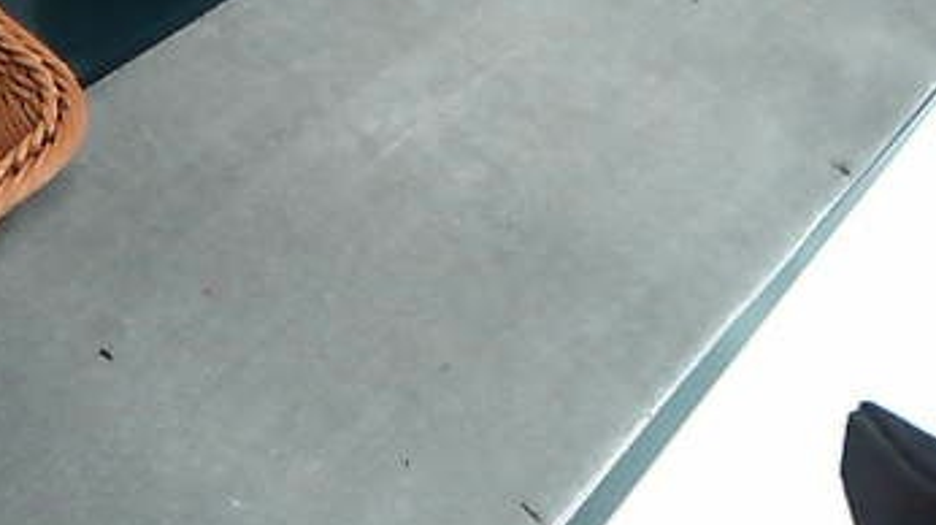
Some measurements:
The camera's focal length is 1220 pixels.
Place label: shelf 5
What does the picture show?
A mostly bare grey surface with a few dark marks, and part of a brown woven basket at the left edge.
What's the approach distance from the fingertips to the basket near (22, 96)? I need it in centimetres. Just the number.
30
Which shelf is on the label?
Shelf 5
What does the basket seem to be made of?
Woven wicker or a similar material
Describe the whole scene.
A flat grey surface with small dark specks and faint scuffs runs diagonally across the view. Part of a brown woven basket sits at the upper left, next to a dark area. Beyond the surface's right edge is a bright white area, with a dark object at the lower right.
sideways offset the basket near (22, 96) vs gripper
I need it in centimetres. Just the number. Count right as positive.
-13
